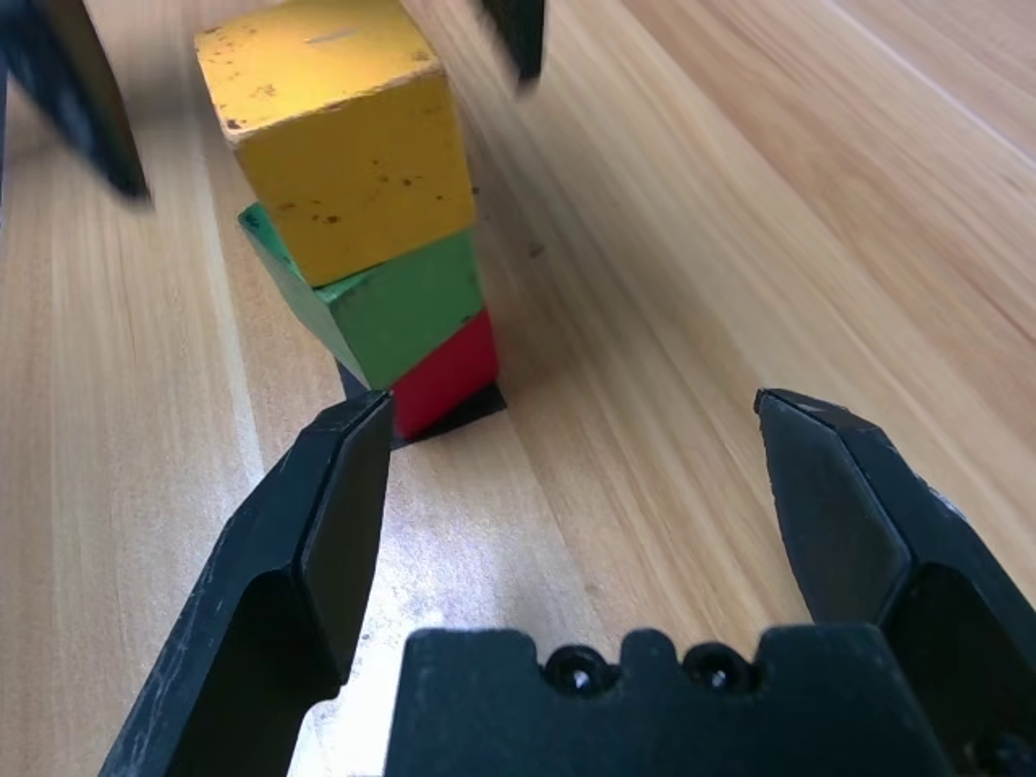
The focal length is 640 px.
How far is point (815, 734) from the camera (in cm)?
5.3
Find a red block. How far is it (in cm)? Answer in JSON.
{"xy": [462, 365], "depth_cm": 19.1}
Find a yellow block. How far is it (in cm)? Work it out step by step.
Position in the image: (329, 89)
Opposite edges: (241, 167), (447, 85)
Size in the image = sqrt((447 - 241)^2 + (167 - 85)^2) = 222 px
Physical size ≈ 3.9 cm
Distance from the camera = focal length * physical size / size in the image = 640 * 3.9 / 222 = 11.2 cm
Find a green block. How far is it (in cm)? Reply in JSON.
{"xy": [382, 316], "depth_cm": 15.1}
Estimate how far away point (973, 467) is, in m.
0.18
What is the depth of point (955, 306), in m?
0.21
